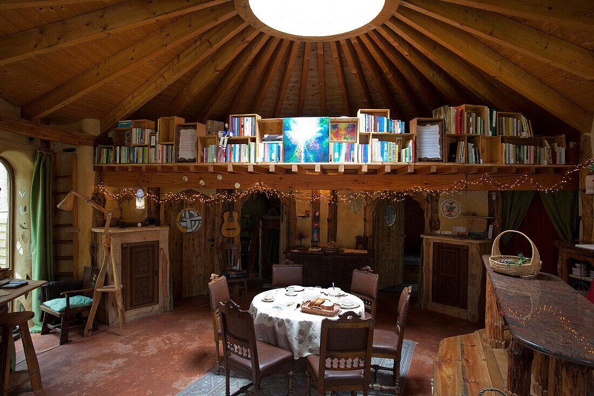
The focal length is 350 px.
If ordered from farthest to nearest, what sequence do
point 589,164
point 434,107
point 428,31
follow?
point 434,107 → point 589,164 → point 428,31

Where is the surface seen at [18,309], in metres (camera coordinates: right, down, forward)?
(-3.98, 1.59, 4.95)

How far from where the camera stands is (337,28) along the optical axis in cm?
380

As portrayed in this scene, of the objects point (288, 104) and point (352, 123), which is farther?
point (288, 104)

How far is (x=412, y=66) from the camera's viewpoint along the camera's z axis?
16.6 ft

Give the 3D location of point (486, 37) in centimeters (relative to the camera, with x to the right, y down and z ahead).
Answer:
(186, -158, 339)

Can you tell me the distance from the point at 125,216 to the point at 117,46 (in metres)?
3.13

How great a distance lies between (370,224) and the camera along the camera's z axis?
7418 millimetres

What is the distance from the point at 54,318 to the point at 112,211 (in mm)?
1822

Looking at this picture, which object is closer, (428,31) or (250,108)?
(428,31)

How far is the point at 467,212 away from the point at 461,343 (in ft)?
10.3

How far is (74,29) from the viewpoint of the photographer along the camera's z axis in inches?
132

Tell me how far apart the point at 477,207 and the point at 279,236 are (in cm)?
473

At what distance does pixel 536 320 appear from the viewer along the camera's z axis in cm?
197

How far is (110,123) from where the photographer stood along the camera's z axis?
18.1 ft

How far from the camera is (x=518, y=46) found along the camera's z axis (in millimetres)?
3387

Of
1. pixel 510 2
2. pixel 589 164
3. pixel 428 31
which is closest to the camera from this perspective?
pixel 510 2

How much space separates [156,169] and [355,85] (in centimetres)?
367

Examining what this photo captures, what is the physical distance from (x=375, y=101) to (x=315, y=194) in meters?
2.32

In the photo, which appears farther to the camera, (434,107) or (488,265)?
(434,107)

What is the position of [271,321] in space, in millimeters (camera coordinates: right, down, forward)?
(-273, 1314, 3676)

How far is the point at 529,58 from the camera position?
394cm

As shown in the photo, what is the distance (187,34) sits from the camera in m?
3.71
